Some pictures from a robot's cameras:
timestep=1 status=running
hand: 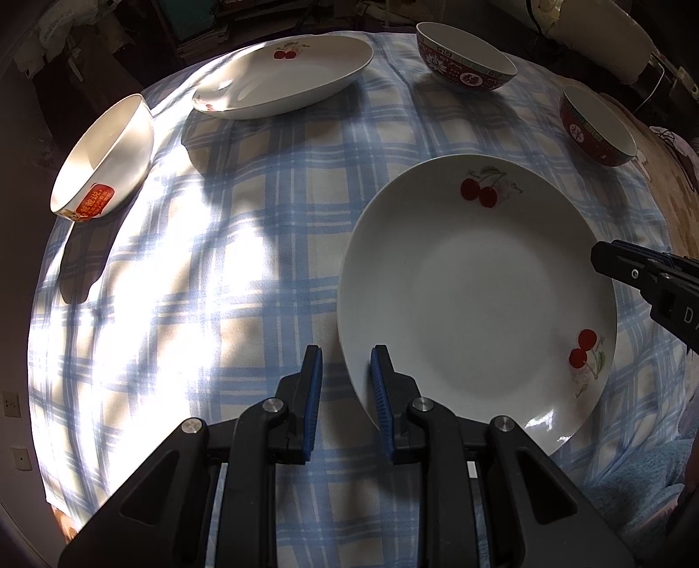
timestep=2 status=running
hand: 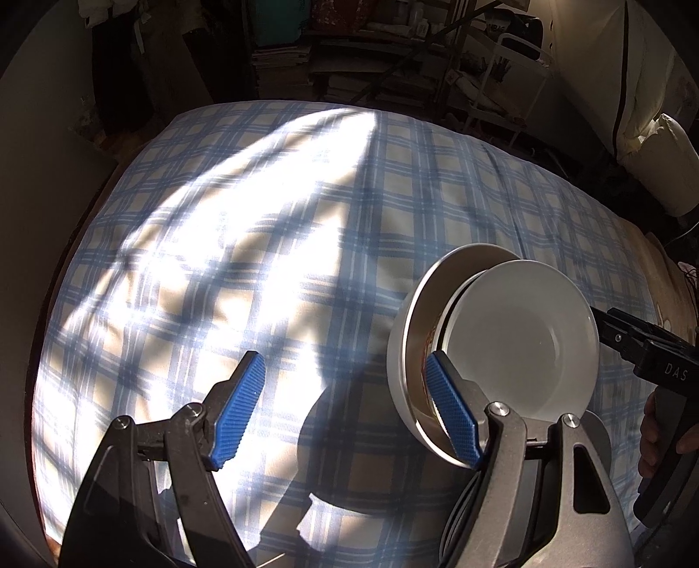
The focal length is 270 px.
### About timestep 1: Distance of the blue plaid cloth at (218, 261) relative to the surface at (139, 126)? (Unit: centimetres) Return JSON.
{"estimate_cm": 14.5}

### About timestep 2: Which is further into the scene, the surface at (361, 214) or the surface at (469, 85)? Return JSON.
{"estimate": "surface at (469, 85)"}

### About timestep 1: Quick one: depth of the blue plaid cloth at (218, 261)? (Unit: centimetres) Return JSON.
{"estimate_cm": 16.2}

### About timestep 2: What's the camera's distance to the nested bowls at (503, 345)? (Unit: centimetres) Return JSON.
{"estimate_cm": 13.3}

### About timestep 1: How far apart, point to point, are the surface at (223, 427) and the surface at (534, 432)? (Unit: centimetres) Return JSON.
{"estimate_cm": 16.8}

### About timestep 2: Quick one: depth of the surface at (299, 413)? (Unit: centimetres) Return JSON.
{"estimate_cm": 16.3}

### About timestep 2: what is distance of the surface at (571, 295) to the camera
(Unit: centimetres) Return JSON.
{"estimate_cm": 12.0}

